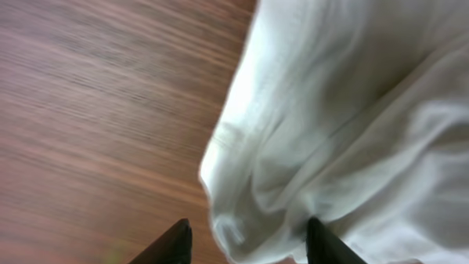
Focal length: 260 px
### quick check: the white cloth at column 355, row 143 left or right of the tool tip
Right, judging by the image.

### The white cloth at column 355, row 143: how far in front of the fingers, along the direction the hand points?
2.1 cm ahead.

